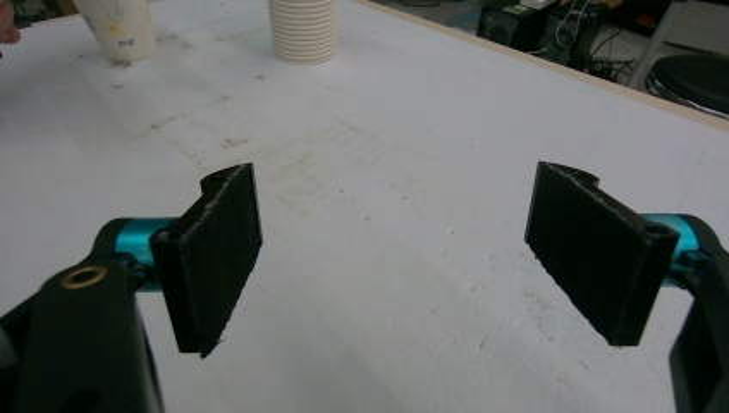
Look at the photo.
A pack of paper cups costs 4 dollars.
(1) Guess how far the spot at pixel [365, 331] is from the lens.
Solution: 193 millimeters
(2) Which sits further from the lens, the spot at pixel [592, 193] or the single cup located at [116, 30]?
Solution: the single cup located at [116, 30]
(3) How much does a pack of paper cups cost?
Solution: 4 dollars
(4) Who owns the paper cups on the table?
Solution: The photo can't tell me who owns them.
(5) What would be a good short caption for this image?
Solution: Open gripper above a white tabletop
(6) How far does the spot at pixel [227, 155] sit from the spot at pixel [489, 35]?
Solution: 1566 millimeters
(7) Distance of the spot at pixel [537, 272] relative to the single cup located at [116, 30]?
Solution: 443 millimeters
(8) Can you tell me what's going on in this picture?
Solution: An open robotic gripper with two black finger pads hovers over a scuffed white table, with paper cups near the far side and cables and equipment in the background.
